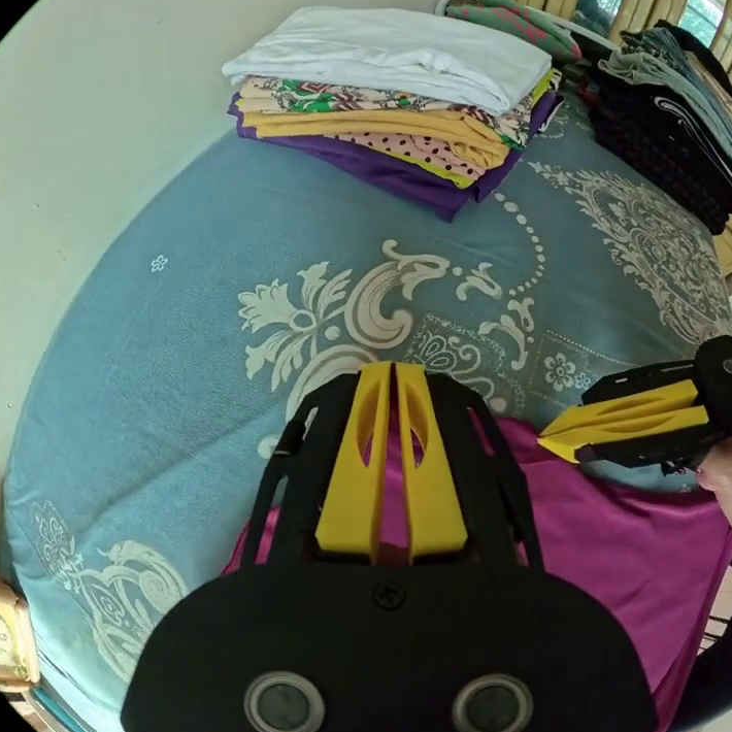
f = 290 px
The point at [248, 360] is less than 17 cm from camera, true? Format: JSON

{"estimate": false}

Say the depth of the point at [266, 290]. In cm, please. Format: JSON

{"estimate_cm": 28.9}

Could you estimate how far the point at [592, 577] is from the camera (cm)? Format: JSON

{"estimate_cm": 18.6}

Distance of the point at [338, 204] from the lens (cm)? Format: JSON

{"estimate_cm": 32.4}

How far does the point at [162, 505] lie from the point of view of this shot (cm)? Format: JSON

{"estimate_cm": 22.4}

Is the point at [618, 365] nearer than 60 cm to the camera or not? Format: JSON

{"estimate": true}

